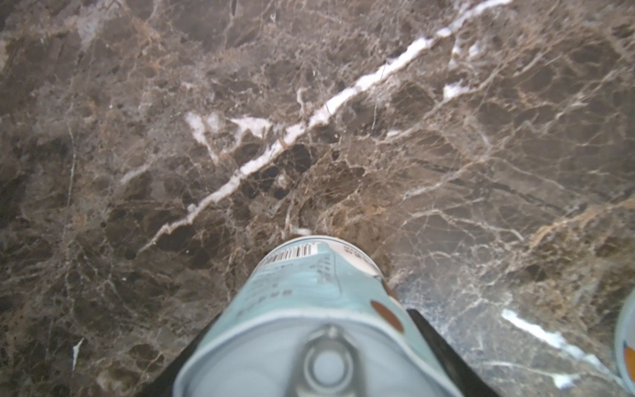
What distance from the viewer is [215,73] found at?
4.39 inches

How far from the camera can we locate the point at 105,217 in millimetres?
119

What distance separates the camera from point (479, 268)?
107 millimetres

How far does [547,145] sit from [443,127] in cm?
4.8

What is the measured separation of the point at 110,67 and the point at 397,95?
0.15m

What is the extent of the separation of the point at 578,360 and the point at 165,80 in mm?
240

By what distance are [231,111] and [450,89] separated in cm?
10.6

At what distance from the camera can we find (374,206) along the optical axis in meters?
0.11

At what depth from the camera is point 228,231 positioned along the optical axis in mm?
114

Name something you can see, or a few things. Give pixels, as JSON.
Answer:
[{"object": "teal tin", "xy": [310, 285]}]

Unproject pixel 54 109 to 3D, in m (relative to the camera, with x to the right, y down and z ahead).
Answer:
(-0.140, -0.044, 0.118)

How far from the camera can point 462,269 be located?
0.11 meters

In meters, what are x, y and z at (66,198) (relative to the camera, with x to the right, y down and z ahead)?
(-0.135, 0.001, 0.120)

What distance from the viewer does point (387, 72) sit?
10.6cm

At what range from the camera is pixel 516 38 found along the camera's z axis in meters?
0.10
